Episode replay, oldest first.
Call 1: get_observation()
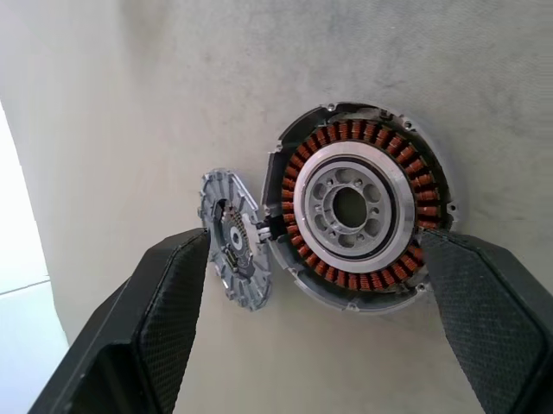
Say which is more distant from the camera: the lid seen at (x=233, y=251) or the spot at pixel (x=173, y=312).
The lid seen at (x=233, y=251) is farther.

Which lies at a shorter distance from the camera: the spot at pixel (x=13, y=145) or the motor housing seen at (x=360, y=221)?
The motor housing seen at (x=360, y=221) is nearer.

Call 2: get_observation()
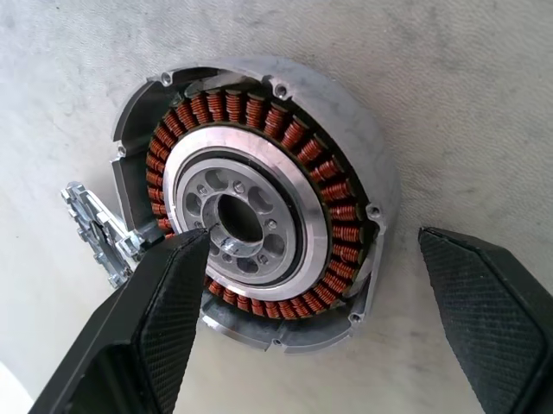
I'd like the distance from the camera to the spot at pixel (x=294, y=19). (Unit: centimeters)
The spot at pixel (x=294, y=19) sits about 9.0 cm away.

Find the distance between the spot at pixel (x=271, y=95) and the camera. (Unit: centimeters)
It's about 8.3 cm away.

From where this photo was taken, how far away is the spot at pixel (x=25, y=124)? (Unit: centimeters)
18.2 cm from the camera.

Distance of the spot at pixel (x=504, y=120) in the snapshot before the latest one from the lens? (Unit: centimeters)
The spot at pixel (x=504, y=120) in the snapshot before the latest one sits about 11.9 cm away.

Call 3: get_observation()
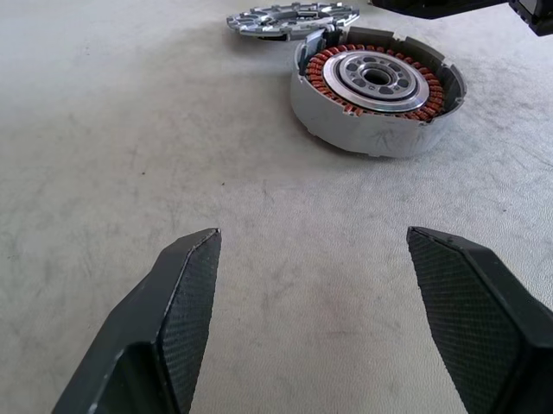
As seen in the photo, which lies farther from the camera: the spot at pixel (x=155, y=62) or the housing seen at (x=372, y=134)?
The spot at pixel (x=155, y=62) is deeper.

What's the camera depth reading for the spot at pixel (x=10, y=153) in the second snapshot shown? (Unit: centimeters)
Maybe 20.9 cm.

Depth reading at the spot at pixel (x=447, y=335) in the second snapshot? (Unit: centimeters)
8.9 cm from the camera.

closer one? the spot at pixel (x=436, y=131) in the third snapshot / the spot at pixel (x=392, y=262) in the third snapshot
the spot at pixel (x=392, y=262) in the third snapshot

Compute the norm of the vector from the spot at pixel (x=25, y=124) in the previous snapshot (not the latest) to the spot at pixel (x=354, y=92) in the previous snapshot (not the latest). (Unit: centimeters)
Close to 18.2 cm.

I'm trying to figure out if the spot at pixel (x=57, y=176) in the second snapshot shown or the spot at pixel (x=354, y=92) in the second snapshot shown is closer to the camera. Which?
The nearer one is the spot at pixel (x=354, y=92) in the second snapshot shown.

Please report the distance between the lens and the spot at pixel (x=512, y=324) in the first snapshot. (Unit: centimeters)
Approximately 6.3 cm.

